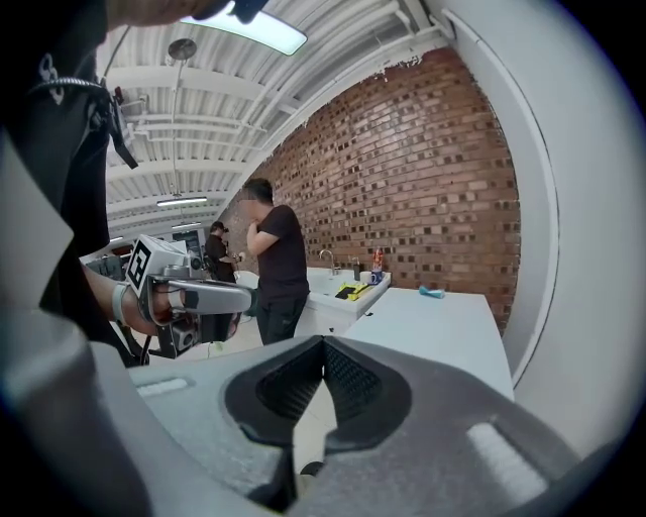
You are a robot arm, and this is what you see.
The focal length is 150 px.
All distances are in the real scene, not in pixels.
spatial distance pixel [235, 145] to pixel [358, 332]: 8.5 ft
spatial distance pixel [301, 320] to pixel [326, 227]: 2.8 ft
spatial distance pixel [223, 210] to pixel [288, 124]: 12.3 ft
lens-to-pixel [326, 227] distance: 4.7 ft
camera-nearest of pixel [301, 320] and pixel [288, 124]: pixel [301, 320]
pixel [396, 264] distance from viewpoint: 3.5 ft
